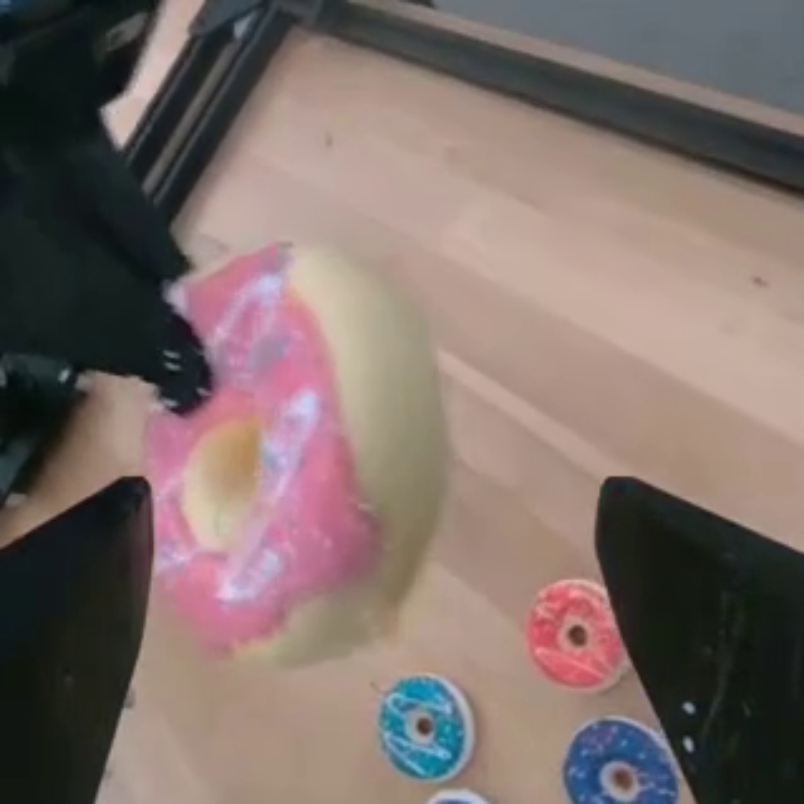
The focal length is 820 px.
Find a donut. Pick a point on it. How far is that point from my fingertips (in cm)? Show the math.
Where the fingertips would meet: at (392, 524), depth ≈ 10.9 cm
Donut: at (281, 487), depth ≈ 13.2 cm
Ahead = object depth − fingertip depth = 13.2 − 10.9 = 2.3 cm
Right of the fingertips ≈ -1.6 cm
Down from the fingertips ≈ -0.2 cm
Total distance = √(ahead² + right² + down²) = √(2.3² + (-1.6)² + (-0.2)²) = 2.8 cm
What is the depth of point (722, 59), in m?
1.268
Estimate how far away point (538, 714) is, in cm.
38.1
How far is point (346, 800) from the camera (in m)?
0.424
